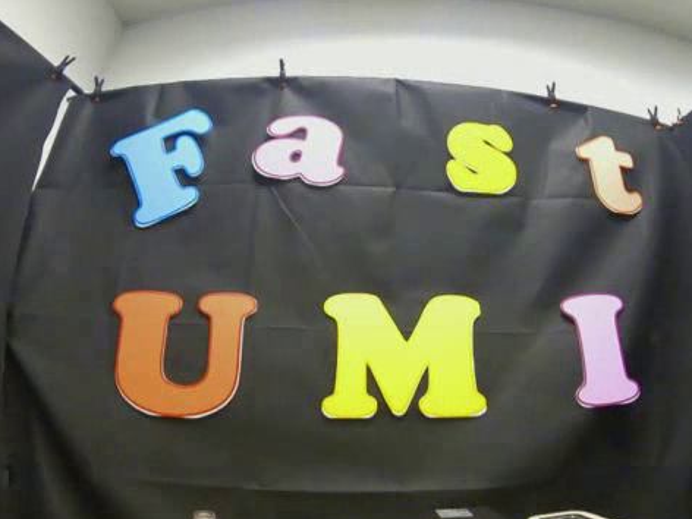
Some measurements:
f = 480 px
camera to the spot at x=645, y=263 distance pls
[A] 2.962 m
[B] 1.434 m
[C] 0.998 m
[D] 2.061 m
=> C
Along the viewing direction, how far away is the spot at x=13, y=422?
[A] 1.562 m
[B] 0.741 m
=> B
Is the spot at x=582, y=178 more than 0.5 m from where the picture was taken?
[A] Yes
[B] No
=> A
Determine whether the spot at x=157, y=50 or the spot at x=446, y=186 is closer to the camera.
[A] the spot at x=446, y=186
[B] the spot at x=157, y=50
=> A
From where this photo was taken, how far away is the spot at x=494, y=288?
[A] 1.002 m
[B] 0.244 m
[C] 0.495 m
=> A
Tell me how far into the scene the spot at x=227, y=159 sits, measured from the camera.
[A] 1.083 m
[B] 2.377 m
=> A
